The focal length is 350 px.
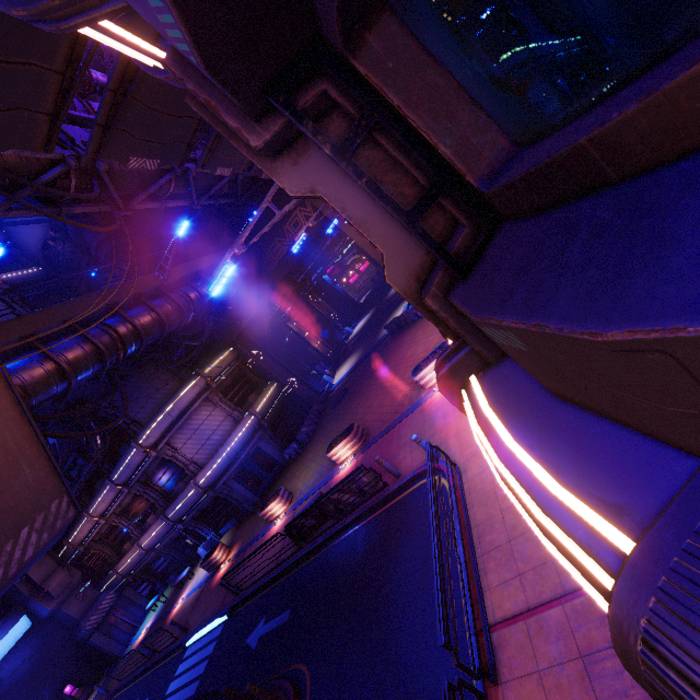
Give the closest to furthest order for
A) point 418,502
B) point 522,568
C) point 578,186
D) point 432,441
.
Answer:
point 578,186, point 522,568, point 418,502, point 432,441

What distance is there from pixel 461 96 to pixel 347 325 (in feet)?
153

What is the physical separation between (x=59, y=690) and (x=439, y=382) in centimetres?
4200

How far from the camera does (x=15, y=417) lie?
8688 mm

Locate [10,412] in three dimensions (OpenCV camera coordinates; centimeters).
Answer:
(-832, 154, 857)

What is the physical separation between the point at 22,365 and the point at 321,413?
19.8m

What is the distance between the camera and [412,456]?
12.4 m

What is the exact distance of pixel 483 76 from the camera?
1.58 meters

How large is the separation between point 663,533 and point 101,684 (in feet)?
134

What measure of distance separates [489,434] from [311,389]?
30635mm

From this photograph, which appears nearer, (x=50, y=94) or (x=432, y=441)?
(x=50, y=94)

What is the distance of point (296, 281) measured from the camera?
30.0 m

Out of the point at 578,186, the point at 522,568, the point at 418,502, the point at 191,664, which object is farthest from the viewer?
the point at 191,664

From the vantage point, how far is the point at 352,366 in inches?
1194

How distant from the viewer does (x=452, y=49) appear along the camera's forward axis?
5.24 feet

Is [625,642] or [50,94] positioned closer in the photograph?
[625,642]

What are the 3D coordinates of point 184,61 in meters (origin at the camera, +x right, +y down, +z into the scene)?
(-1.03, -1.79, 2.17)

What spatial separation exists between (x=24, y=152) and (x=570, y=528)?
13.1 meters

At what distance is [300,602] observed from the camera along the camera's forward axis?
12258mm

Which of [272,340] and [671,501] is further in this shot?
[272,340]

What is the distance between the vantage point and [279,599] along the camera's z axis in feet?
44.5

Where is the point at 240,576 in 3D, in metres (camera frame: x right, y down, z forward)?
(-5.70, 11.76, 18.14)

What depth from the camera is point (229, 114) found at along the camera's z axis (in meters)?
2.25
